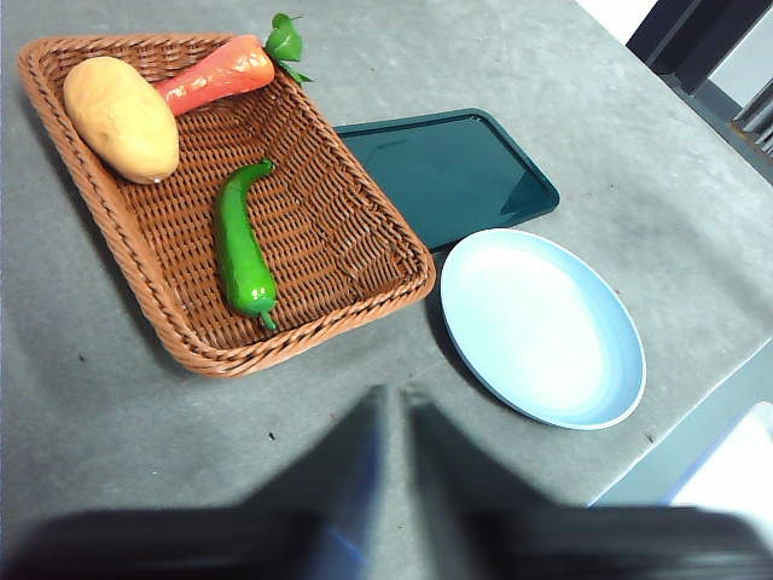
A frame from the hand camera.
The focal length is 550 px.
Q1. In a horizontally flipped copy of this image, which side of the pepper near (243, 248) would the potato be on, left or right?
A1. right

Q2. If this photo were mirrored left to right, would the pepper near (243, 248) end up on the right half?
A2. yes

Q3. If a gradient fades the image to black at its top edge, which of the pepper near (243, 248) or the potato would be dimmed more?
A3. the potato

